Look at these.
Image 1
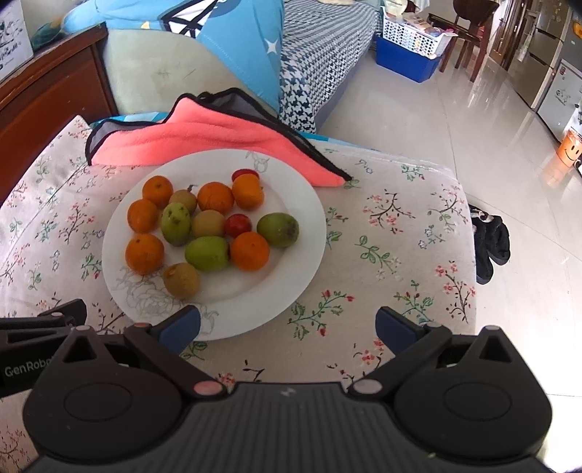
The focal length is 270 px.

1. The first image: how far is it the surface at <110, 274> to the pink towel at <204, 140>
Just about 0.185 metres.
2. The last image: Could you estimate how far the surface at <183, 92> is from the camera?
That's 0.344 metres.
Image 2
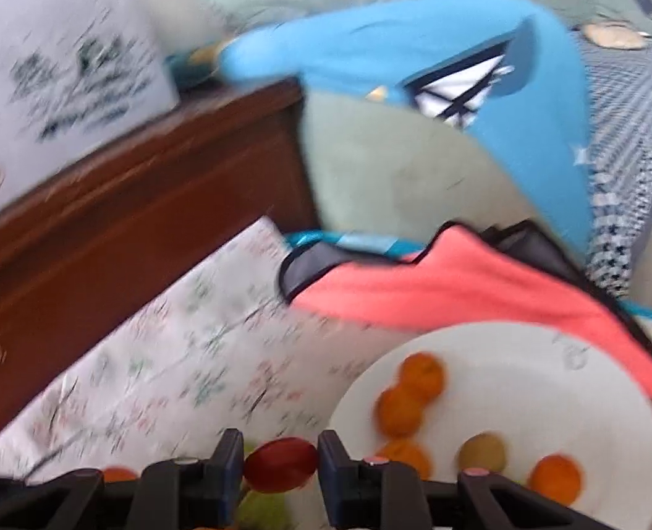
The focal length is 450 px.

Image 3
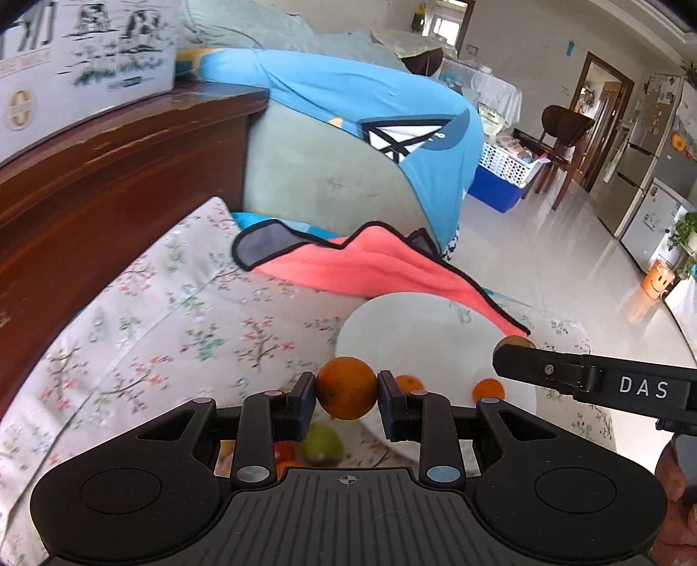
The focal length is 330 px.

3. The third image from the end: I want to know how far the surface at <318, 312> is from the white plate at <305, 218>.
Looks like 0.084 metres.
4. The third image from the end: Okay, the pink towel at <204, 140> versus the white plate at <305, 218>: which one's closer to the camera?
The white plate, it seems.
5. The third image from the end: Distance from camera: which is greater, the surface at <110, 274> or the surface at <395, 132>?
The more distant is the surface at <395, 132>.
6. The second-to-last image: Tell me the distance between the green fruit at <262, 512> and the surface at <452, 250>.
Just about 0.250 metres.
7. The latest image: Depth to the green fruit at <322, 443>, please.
Somewhere near 0.207 metres.
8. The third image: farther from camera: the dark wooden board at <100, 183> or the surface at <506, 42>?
I think the surface at <506, 42>.
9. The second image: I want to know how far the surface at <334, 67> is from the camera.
0.439 metres or so.
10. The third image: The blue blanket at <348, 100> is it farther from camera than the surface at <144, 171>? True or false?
true
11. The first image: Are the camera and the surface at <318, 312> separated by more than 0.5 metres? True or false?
false
